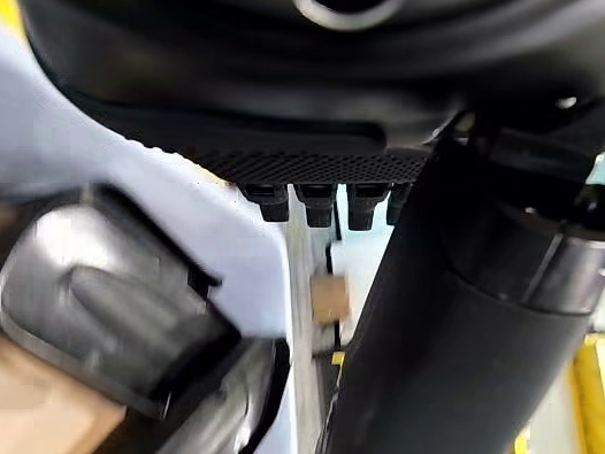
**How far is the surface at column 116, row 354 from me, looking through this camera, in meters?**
0.280 meters

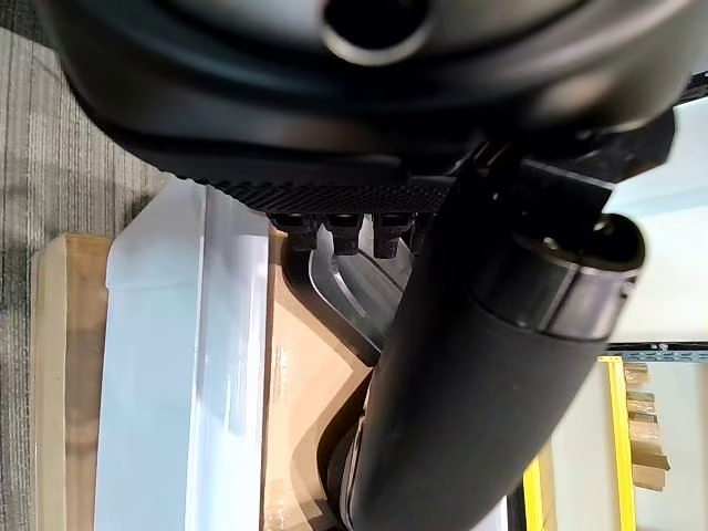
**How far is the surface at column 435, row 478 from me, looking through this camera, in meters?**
0.075 meters

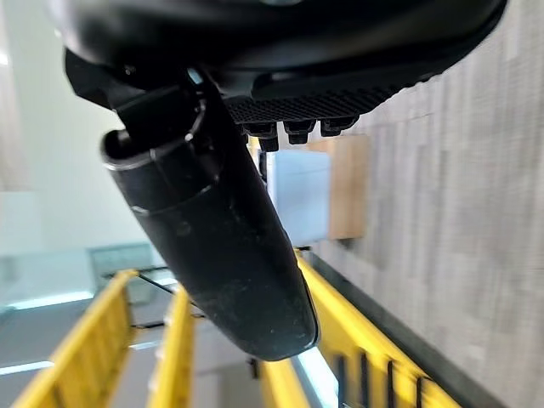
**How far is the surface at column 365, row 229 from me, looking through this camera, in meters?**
1.258 meters

